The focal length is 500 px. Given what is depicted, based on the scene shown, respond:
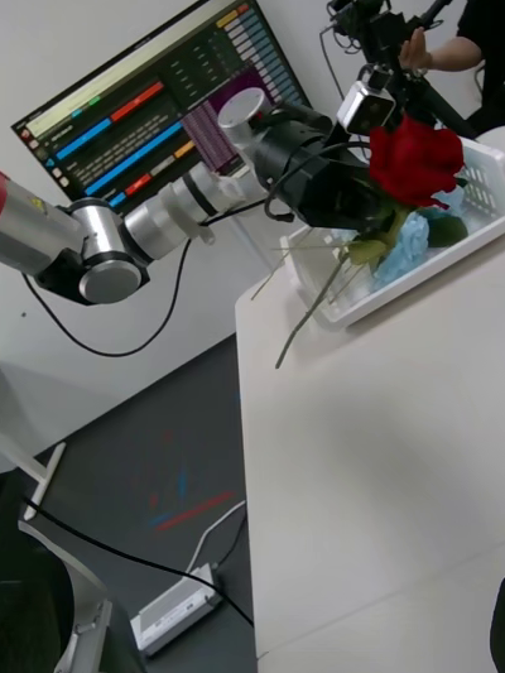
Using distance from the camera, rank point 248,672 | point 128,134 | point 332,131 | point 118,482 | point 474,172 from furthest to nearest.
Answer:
point 118,482, point 128,134, point 248,672, point 474,172, point 332,131

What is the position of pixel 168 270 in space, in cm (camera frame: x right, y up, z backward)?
(-44.1, 34.5, -263.8)

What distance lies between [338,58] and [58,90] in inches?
49.53

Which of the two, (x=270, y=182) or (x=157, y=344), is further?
(x=157, y=344)

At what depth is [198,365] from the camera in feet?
9.54

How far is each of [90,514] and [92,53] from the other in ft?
6.89

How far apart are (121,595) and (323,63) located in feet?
7.80

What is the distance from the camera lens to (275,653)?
1.556 ft

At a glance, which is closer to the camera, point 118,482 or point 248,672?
point 248,672

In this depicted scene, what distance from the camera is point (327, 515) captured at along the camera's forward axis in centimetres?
56.4

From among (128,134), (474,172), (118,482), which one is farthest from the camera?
(118,482)

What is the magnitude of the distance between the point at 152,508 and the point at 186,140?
1538mm

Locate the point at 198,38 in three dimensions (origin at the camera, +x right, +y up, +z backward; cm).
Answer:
(-21.2, 118.2, -199.0)

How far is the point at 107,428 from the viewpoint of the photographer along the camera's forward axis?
300.7 cm

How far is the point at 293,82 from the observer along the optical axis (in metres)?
2.17

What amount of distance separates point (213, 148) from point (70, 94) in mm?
564

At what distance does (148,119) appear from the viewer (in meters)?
1.95

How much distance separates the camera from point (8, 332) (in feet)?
9.14

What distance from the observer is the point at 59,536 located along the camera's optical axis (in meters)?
2.41

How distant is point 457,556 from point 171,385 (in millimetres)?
2574

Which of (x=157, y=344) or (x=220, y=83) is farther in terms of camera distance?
(x=157, y=344)

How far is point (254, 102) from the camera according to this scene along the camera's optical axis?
23.46 inches

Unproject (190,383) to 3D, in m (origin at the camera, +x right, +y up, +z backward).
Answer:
(-0.351, -0.265, -2.804)
